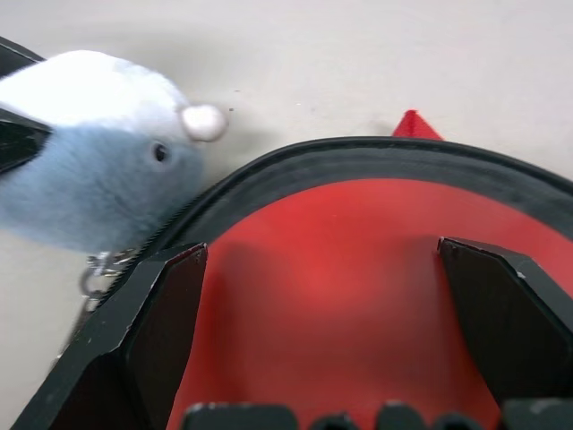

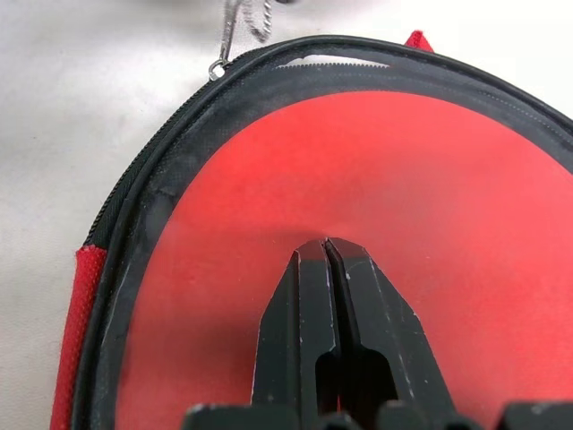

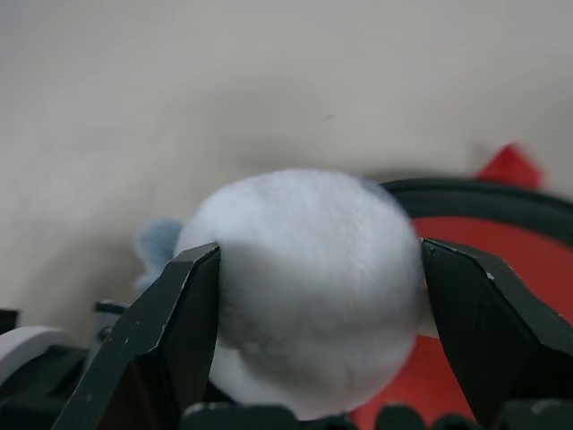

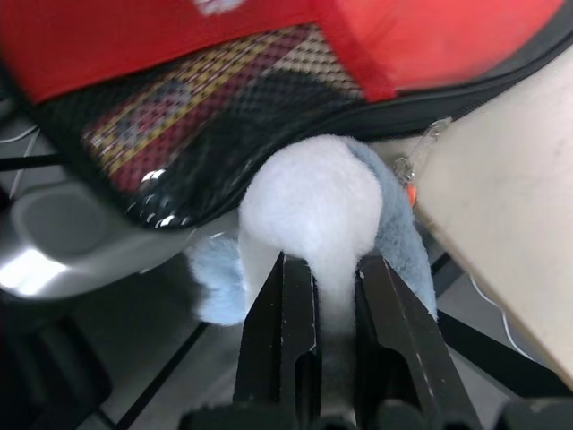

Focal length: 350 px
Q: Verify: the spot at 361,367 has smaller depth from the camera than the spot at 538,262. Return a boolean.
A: true
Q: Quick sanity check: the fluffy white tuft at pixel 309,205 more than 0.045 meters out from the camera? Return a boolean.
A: true
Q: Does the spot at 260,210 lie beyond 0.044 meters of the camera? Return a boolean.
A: true
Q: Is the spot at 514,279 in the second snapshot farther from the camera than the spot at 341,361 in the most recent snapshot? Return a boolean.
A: true
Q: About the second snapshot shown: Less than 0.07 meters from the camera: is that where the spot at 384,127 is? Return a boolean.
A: false
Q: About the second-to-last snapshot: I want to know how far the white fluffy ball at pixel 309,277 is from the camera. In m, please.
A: 0.085
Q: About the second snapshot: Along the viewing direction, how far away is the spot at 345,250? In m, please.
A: 0.085
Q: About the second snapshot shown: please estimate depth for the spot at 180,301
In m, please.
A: 0.093
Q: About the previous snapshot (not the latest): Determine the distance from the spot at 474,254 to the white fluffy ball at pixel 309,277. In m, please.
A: 0.037
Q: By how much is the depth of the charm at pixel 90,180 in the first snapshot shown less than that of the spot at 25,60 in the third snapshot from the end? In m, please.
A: 0.039
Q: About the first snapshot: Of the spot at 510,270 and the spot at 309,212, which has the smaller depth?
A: spot at 510,270
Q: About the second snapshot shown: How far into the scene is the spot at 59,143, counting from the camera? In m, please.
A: 0.129
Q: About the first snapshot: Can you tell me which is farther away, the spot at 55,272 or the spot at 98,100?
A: spot at 55,272
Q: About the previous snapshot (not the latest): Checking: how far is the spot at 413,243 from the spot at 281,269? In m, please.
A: 0.037
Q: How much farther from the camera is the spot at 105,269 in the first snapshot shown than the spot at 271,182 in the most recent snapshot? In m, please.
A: 0.037
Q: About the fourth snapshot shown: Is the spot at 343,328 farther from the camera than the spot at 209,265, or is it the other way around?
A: spot at 209,265
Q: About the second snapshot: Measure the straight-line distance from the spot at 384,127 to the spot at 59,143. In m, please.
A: 0.119
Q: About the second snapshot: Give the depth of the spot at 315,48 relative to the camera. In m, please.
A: 0.131
